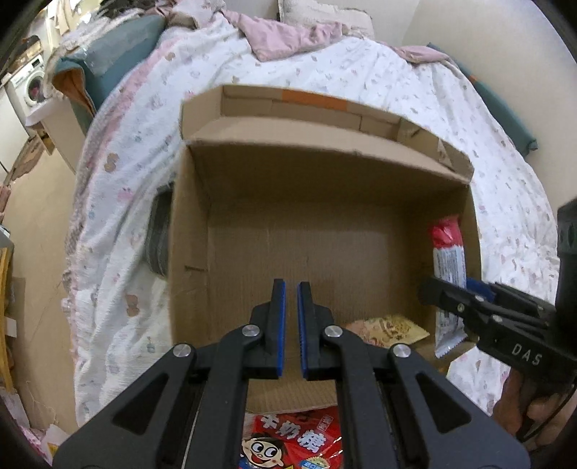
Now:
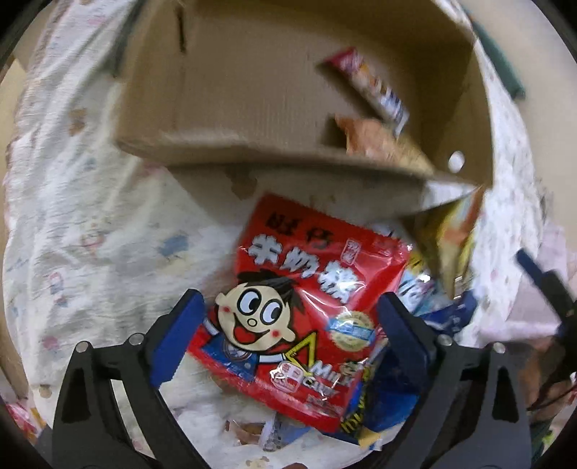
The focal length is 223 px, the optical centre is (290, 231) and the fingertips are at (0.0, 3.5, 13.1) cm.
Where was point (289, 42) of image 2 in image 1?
[289, 247]
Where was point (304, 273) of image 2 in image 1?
[288, 437]
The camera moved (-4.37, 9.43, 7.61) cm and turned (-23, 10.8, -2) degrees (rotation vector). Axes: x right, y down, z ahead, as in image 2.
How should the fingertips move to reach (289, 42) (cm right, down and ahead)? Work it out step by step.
In image 1: (289, 247)
Lens distortion: too large to triangulate
Estimated depth ≈ 14.5 cm
Right of the camera ≈ -0.1 cm
Down from the camera ≈ -17.0 cm
Offset = (right, down, depth) - fingertips = (-0.1, -17.0, 14.5) - (0.0, 3.5, 13.1) = (-0.1, -20.5, 1.4) cm
Would closing now pinch that exact spot? no
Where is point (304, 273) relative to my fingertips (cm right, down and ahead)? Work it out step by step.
In image 1: (288, 437)
Lens distortion: large, but it has little effect on this depth
With the camera's turn undone = (288, 437) rotated by (23, -10.8, 2) degrees = (246, 312)
Parallax in x = 246 - 304 = -58 px
Pixels from centre = 246 - 290 = -44 px
Depth = (focal length · move right - pixels from centre · move ahead) / parallax = (223 · (-4.37) - (-44) · 7.61) / (-58) = (-974.51 - (-334.84)) / (-58) = -639.67 / (-58) = 11.0 cm
Right of the camera = (x - centre x) · depth / focal length = (304 - 290) · 11.0 / 223 = 0.7 cm
Down from the camera = (y - centre y) · depth / focal length = (273 - 231) · 11.0 / 223 = 2.1 cm
Offset = (right, down, depth) - fingertips = (0.7, 2.1, 11.0) - (0.0, 3.5, 13.1) = (0.7, -1.4, -2.1) cm
Would closing now pinch that exact spot? no
